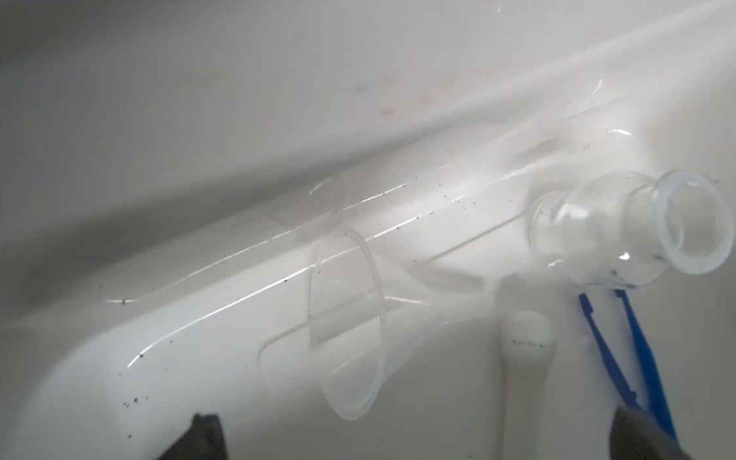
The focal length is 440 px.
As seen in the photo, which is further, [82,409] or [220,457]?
[82,409]

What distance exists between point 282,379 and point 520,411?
10.7cm

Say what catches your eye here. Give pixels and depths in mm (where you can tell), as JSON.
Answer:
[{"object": "slim white pestle", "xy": [517, 439], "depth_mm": 202}, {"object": "white plastic bin", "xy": [133, 0]}]

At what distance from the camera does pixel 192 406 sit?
189 millimetres

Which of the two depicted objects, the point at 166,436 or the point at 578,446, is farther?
the point at 578,446

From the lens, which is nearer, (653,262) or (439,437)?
(653,262)

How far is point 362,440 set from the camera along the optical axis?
0.20 meters

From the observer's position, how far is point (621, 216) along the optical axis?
15.9 cm

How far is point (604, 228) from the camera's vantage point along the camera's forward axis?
6.63 inches

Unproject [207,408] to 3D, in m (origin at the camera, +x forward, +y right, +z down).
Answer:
(0.189, -0.062, 0.065)

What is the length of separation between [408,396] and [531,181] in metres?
0.12

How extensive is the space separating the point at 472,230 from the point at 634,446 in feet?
0.44

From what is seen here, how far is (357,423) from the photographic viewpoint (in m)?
0.20

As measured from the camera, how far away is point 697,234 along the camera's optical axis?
144mm

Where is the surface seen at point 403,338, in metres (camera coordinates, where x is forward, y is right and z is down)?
(0.202, 0.017, 0.045)

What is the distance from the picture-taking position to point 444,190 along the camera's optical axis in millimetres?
211

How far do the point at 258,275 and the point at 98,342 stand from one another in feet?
0.20

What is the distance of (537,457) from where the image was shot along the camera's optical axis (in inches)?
8.04
